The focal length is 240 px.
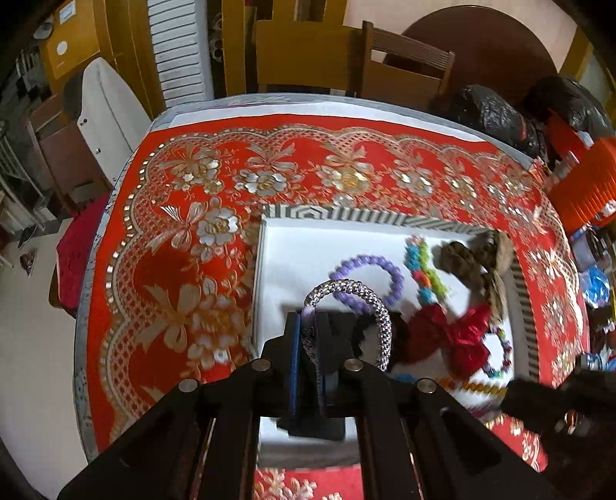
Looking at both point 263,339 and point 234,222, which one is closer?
point 263,339

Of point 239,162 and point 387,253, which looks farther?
point 239,162

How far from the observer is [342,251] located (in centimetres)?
24.0

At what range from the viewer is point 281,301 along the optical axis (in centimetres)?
21.1

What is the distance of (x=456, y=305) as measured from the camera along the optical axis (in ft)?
0.745

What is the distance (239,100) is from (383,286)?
1.374ft

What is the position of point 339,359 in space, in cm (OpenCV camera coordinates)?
(1.2, 3.9, 8.5)

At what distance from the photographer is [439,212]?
11.43 inches

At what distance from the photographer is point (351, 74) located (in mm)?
653

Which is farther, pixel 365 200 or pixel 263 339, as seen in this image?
pixel 365 200

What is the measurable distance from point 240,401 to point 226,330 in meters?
0.145

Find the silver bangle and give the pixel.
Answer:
(356, 292)

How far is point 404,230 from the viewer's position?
0.818 ft

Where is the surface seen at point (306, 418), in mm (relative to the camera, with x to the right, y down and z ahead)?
(-2, 121, 150)

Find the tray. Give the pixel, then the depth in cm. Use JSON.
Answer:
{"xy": [270, 246], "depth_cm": 23.3}

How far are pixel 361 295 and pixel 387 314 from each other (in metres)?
0.020

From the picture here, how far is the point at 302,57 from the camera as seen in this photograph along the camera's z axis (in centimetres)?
59.9

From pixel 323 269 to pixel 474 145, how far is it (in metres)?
0.505

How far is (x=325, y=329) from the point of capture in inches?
4.10
